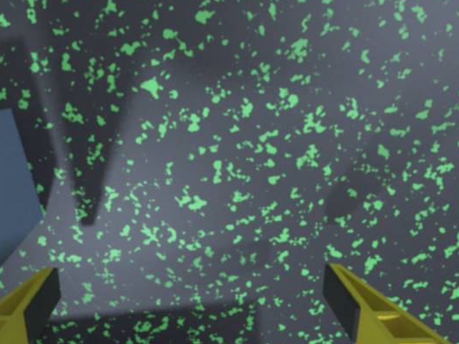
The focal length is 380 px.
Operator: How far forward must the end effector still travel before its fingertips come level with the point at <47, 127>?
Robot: Approximately 0.022 metres.
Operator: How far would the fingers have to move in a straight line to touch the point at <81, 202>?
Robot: Approximately 0.049 metres.
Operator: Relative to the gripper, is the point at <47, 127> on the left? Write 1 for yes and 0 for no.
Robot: 1
